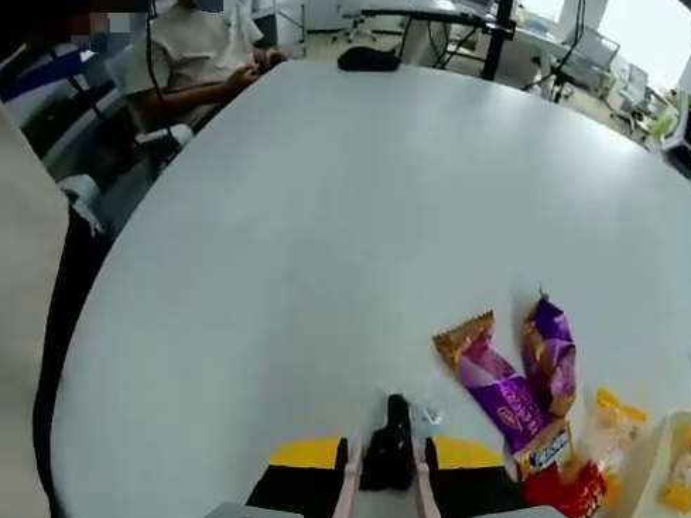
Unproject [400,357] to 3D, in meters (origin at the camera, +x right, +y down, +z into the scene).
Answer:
(0.030, 0.054, 0.155)

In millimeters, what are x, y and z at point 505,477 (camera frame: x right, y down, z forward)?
(42, 60, 57)

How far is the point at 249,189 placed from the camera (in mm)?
243

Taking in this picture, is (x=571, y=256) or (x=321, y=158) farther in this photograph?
(x=321, y=158)

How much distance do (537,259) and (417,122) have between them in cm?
19.8

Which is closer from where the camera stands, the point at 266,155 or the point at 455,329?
the point at 455,329

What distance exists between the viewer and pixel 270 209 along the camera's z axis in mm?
226

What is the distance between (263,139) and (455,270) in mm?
233

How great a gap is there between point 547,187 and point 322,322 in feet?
0.804

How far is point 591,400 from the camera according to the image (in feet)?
0.409

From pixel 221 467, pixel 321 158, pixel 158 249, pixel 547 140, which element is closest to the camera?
pixel 221 467

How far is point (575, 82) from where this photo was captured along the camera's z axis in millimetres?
1457

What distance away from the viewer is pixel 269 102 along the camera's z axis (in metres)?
0.349

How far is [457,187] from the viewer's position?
0.234 m

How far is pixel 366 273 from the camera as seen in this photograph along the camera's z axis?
0.188m

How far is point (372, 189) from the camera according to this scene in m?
0.233

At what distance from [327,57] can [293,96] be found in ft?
10.022

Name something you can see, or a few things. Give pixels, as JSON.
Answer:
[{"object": "person", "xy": [207, 30]}]
